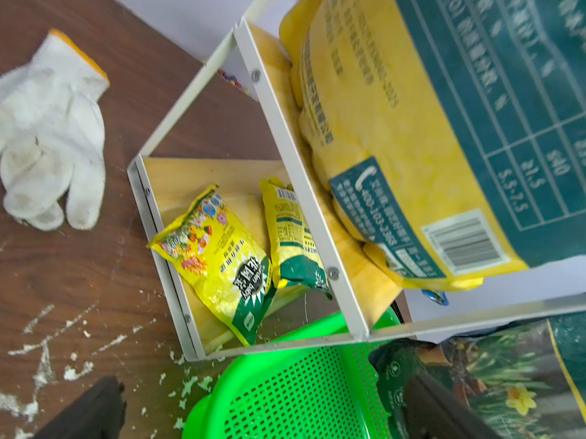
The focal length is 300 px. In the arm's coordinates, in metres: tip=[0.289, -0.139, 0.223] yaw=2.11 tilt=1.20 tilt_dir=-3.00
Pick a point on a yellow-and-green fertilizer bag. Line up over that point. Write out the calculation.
Yellow-and-green fertilizer bag: at (207, 242)
Where the gripper would land: (64, 409)
Error right in the image ≈ 0.068 m
Error up in the image ≈ 0.133 m
Image right, in the arm's axes = (cos(yaw), sin(yaw)) = (cos(2.11), sin(2.11)) = (-0.513, 0.858)
Image up, in the arm's axes = (-sin(yaw), cos(yaw)) = (-0.858, -0.513)
Move = error right × image right + error up × image up = 0.068 × (-0.513, 0.858) + 0.133 × (-0.858, -0.513) = (-0.149, -0.010) m
Goal = tip + move = (0.289, -0.139) + (-0.149, -0.010) = (0.140, -0.149) m
Distance to move = √((-0.149)² + (-0.010)²) = 0.149 m
Already lined up (within 0.02 m)? 0.149 ≥ 0.02, so no
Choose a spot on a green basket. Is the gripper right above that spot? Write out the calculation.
Green basket: at (289, 425)
Where the gripper would land: (64, 409)
Error right in the image ≈ 0.240 m
Error up in the image ≈ -0.011 m
Image right, in the arm's axes = (cos(yaw), sin(yaw)) = (cos(2.11), sin(2.11)) = (-0.513, 0.858)
Image up, in the arm's axes = (-sin(yaw), cos(yaw)) = (-0.858, -0.513)
Move = error right × image right + error up × image up = 0.240 × (-0.513, 0.858) + (-0.011) × (-0.858, -0.513) = (-0.114, 0.212) m
Goal = tip + move = (0.289, -0.139) + (-0.114, 0.212) = (0.175, 0.073) m
Distance to move = √((-0.114)² + 0.212²) = 0.241 m
Lined up (within 0.02 m)? 0.241 ≥ 0.02, so no
